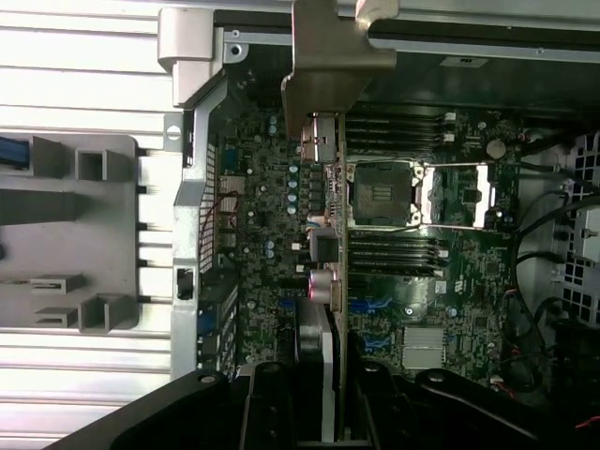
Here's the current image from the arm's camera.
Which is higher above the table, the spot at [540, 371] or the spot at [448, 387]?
It's the spot at [448, 387].
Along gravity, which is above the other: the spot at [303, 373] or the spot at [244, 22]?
It's the spot at [303, 373].
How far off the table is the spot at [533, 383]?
It's 23 mm up.
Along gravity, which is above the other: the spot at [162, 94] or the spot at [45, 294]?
It's the spot at [45, 294].
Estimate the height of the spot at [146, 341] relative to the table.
It's 0 mm up.
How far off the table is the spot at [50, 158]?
It's 26 mm up.
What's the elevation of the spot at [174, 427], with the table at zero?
Its height is 309 mm.
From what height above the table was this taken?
It's 392 mm up.
